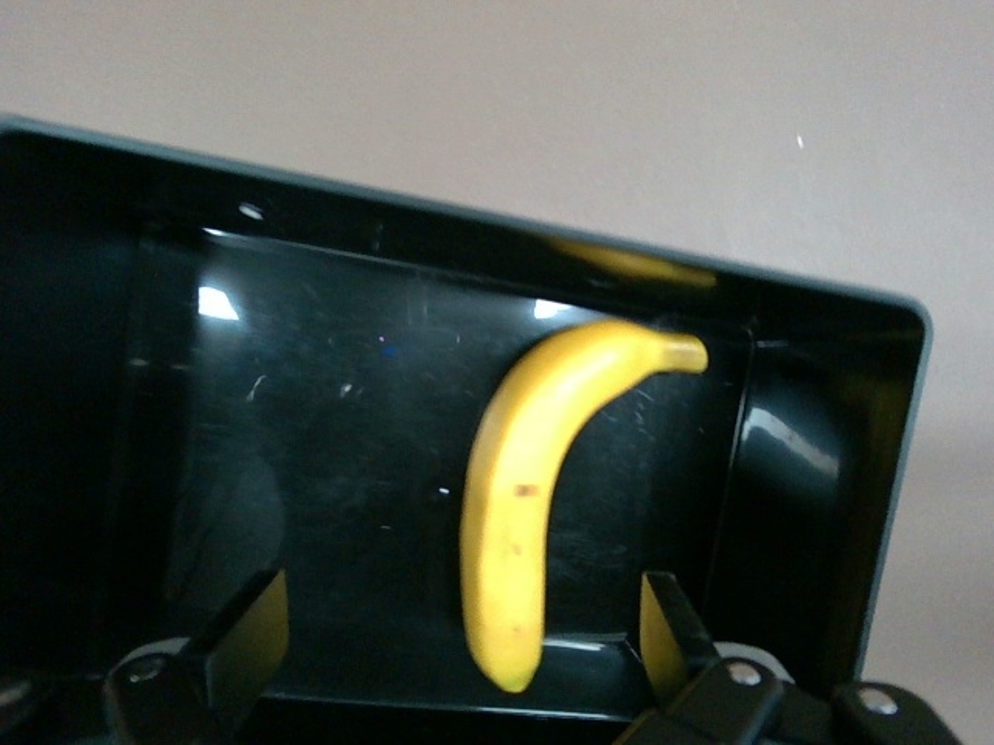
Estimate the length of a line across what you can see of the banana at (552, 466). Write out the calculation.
True size ≈ 15.7 cm
Endpoints: (465, 622), (633, 323)
Size in the image = √((633 - 465)² + (622 - 323)²) = 343 px
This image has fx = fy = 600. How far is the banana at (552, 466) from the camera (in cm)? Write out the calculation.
Depth = focal length · true size / size in the image = 600 · 15.7 / 343 = 27.5 cm
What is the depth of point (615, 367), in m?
0.269
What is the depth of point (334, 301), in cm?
28.4
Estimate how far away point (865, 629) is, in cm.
22.5
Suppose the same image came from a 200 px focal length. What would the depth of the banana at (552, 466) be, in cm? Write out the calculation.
Depth = focal length · true size / size in the image = 200 · 15.7 / 343 = 9.2 cm
